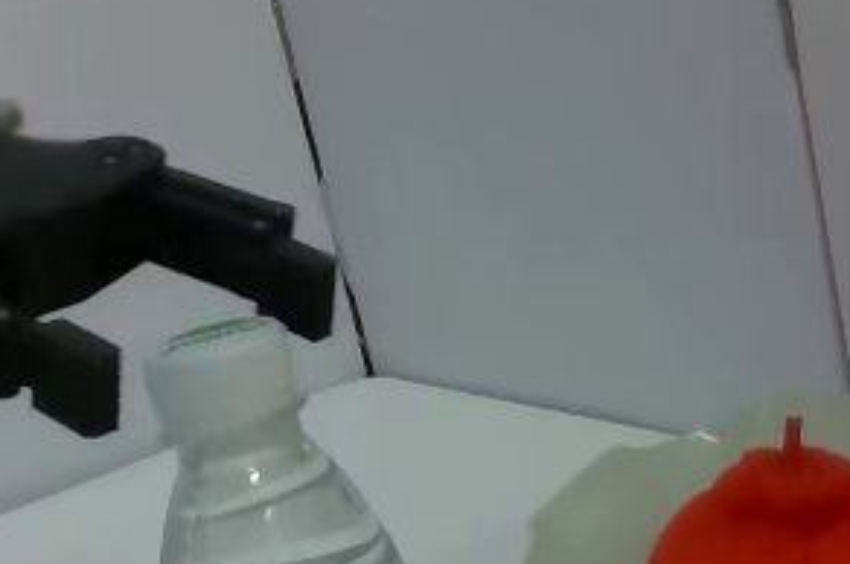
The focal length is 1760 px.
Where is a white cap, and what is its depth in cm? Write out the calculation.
Position in the image: (222, 379)
Endpoints: (152, 400), (290, 354)
Size in the image = sqrt((290 - 152)^2 + (400 - 354)^2) = 145 px
True size: about 3.2 cm
Distance = focal length * true size / size in the image = 1760 * 3.2 / 145 = 38.8 cm
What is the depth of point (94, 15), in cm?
94.5
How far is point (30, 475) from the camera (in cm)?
97.6
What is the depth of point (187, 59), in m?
0.97
